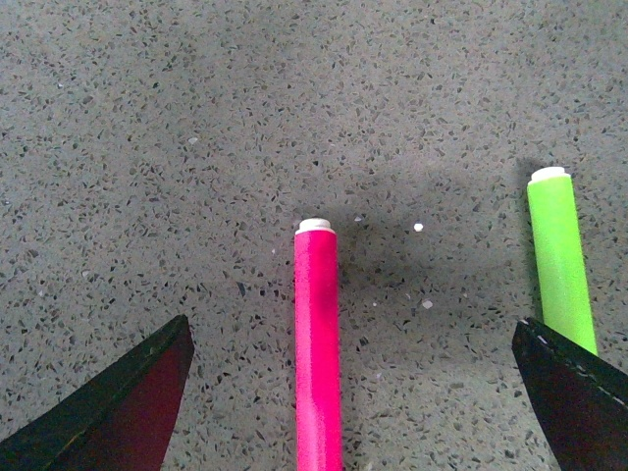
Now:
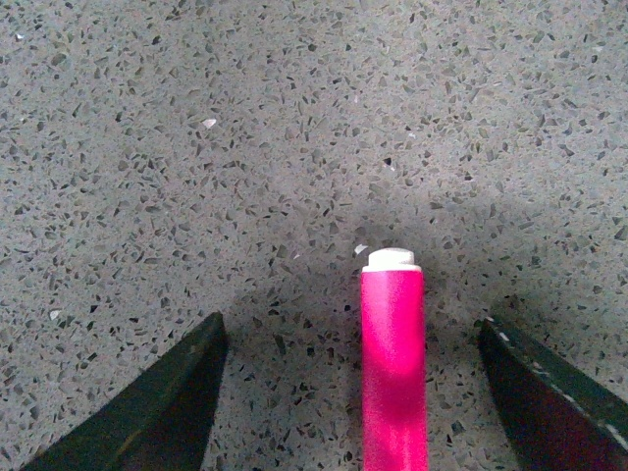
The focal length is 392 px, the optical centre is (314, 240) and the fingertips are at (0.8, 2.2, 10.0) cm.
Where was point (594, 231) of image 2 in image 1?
[458, 206]
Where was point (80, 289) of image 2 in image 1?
[104, 255]
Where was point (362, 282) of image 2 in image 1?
[295, 242]
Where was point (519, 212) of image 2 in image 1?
[407, 195]
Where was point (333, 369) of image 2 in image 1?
[277, 304]
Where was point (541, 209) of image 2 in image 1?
[422, 192]
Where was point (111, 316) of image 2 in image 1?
[124, 273]
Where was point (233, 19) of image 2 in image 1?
[209, 69]
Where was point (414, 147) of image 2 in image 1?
[334, 153]
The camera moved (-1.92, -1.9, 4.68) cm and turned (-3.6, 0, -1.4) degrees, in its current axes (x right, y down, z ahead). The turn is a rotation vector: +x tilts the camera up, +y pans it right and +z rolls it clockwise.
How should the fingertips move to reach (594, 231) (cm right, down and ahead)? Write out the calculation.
Same point in image 1: (458, 206)
Lens distortion: small
Without the rotation = (458, 206) rotated by (3.6, 0, 1.4) degrees = (460, 185)
Shift in x = 460 - 594 = -134 px
Pixels from centre = 460 - 314 = 146 px
Depth = (focal length · move right - pixels from centre · move ahead) / shift = (392 · (-1.92) - 146 · 4.68) / (-134) = (-752.64 - 683.28) / (-134) = -1435.92 / (-134) = 10.7 cm
Right of the camera = (x - centre x) · depth / focal length = (594 - 314) · 10.7 / 392 = 7.6 cm
Down from the camera = (y - centre y) · depth / focal length = (231 - 240) · 10.7 / 392 = -0.2 cm
From the fingertips = (right, down, depth) - fingertips = (7.6, -0.2, 10.7) - (0.8, 2.2, 10.0) = (6.8, -2.4, 0.7) cm
Would the fingertips close on that exact spot? no
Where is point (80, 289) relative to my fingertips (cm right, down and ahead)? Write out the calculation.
Same point in image 1: (104, 255)
Lens distortion: small
Without the rotation = (104, 255) rotated by (3.6, 0, 1.4) degrees = (104, 225)
Shift in y = 225 - 289 = -64 px
Pixels from centre = 225 - 240 = -15 px
Depth = (focal length · move down - pixels from centre · move ahead) / shift = (392 · (-1.9) - (-15) · 4.68) / (-64) = (-744.8 - (-70.2)) / (-64) = -674.6 / (-64) = 10.5 cm
Right of the camera = (x - centre x) · depth / focal length = (80 - 314) · 10.5 / 392 = -6.3 cm
Down from the camera = (y - centre y) · depth / focal length = (289 - 240) · 10.5 / 392 = 1.3 cm
From the fingertips = (right, down, depth) - fingertips = (-6.3, 1.3, 10.5) - (0.8, 2.2, 10.0) = (-7.1, -0.9, 0.5) cm
Would the fingertips close on that exact spot? no
